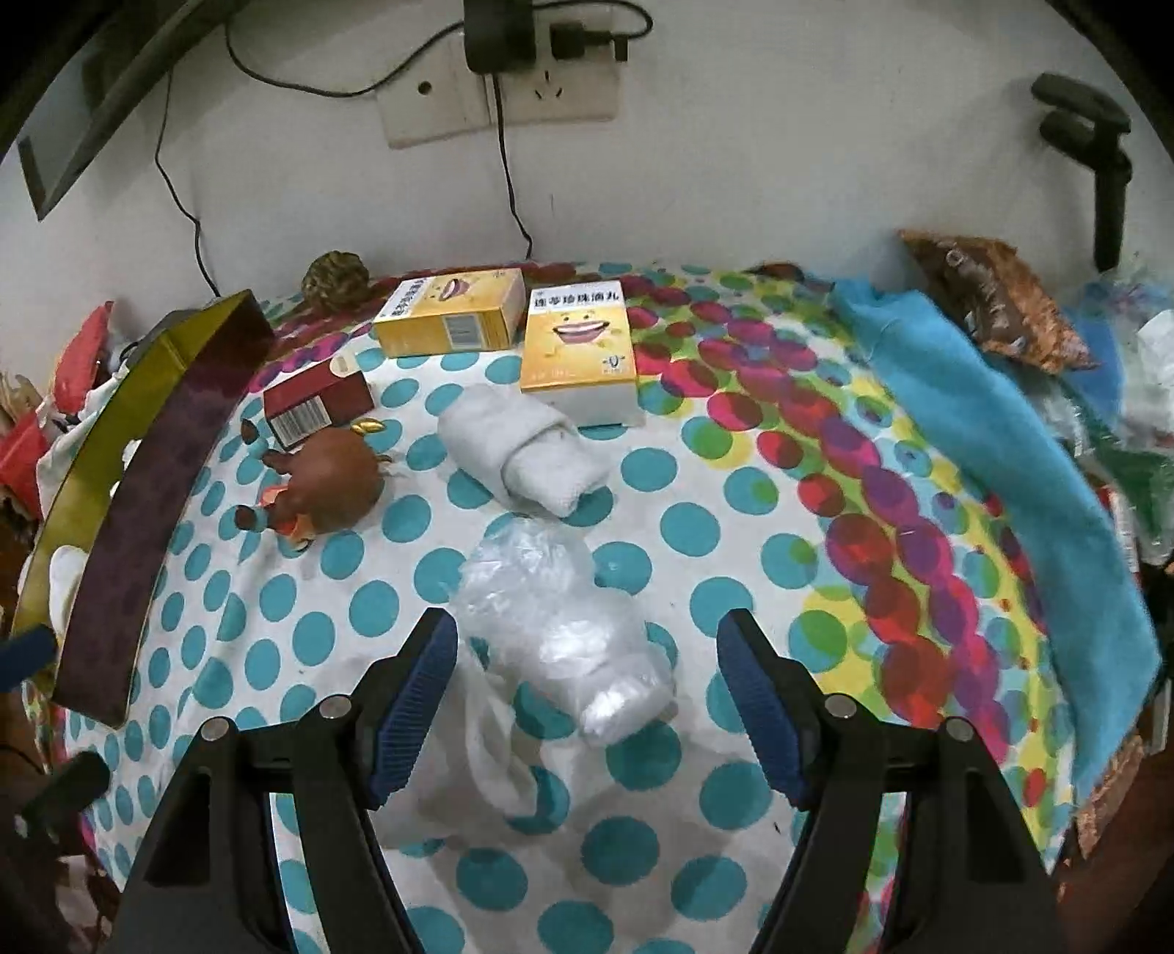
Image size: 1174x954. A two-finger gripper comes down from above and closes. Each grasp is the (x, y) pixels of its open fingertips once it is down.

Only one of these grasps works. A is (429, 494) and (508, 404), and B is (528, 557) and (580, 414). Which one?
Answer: A

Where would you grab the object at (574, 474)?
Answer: [[470, 544], [565, 408]]

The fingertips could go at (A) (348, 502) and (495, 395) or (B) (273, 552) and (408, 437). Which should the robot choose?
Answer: B

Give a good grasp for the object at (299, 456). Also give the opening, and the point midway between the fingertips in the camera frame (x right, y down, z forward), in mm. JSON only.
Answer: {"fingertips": [[271, 565], [401, 435]], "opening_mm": 90, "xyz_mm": [-117, 0, 187]}

